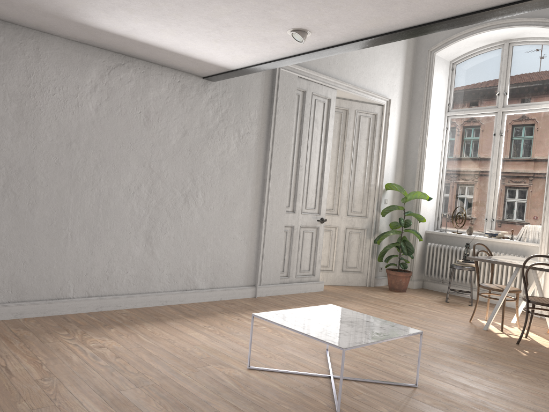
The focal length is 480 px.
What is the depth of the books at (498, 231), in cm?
699.2
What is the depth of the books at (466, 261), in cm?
674.2
